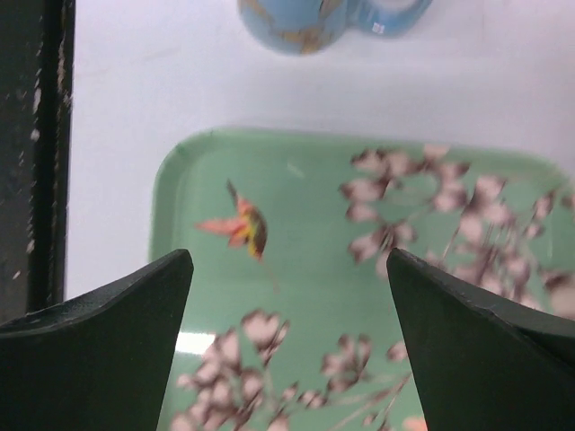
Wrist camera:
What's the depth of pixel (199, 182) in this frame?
Roughly 24.5 cm
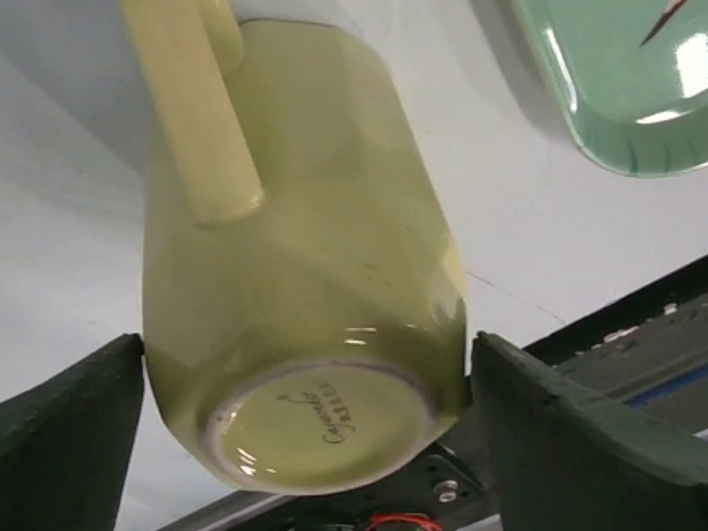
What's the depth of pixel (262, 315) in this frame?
Roughly 11.5 cm
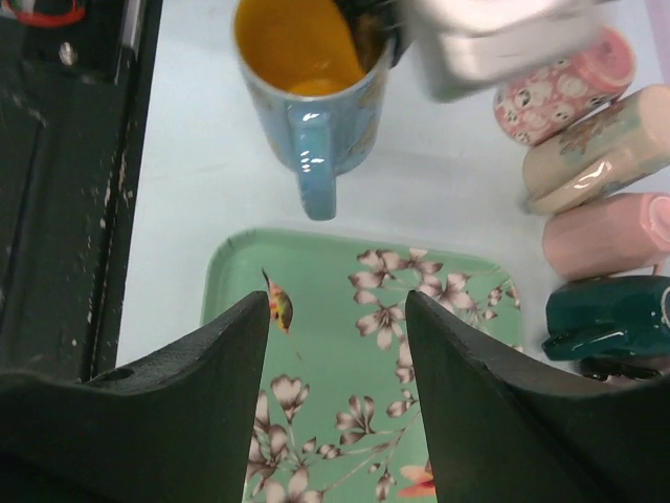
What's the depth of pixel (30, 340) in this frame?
Roughly 30.1 cm
